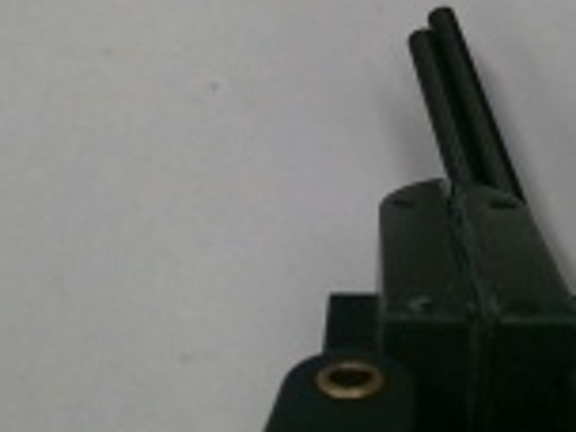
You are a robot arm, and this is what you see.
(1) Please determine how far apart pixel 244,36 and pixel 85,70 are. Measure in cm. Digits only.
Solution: 2.9
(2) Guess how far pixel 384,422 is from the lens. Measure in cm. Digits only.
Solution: 6.2
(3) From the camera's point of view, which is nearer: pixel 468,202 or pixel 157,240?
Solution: pixel 468,202
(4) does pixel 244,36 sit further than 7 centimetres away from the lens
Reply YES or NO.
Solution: YES
